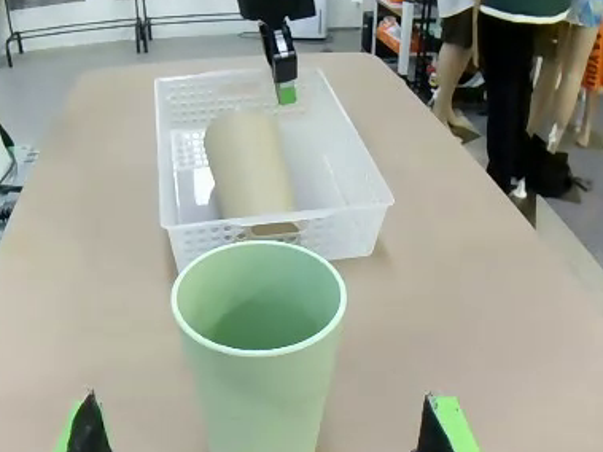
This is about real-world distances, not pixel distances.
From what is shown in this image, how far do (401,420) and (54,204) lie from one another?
1.525 ft

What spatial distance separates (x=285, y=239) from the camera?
20.47 inches

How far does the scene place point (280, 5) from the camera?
0.598m

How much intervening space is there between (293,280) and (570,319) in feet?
1.041

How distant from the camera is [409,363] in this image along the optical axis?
452mm

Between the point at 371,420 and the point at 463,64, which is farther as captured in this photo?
the point at 463,64

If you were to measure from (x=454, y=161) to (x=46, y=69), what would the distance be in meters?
3.453

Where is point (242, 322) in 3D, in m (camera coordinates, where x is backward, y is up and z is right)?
(-0.334, -0.057, -0.034)

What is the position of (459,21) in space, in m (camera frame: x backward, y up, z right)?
(-2.228, 0.843, 0.659)

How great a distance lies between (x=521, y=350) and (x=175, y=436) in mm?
292

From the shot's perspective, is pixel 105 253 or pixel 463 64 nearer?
pixel 105 253

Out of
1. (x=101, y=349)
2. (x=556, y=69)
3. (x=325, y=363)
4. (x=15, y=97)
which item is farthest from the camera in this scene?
(x=15, y=97)

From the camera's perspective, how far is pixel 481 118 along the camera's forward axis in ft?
9.553

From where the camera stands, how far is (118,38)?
384.0 cm

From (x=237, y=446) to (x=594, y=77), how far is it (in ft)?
9.428

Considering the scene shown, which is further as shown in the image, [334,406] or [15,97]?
[15,97]

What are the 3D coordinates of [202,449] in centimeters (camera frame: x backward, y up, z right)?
(-38.0, -15.7, -6.8)

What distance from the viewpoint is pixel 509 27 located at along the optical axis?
1837 mm

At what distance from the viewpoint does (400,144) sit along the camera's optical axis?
77.7 cm

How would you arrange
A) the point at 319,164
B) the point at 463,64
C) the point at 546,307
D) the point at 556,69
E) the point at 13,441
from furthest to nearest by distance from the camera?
the point at 463,64 > the point at 556,69 > the point at 319,164 > the point at 546,307 > the point at 13,441

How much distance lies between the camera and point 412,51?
301.5 cm

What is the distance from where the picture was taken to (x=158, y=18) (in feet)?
12.522

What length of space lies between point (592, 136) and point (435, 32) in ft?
3.373
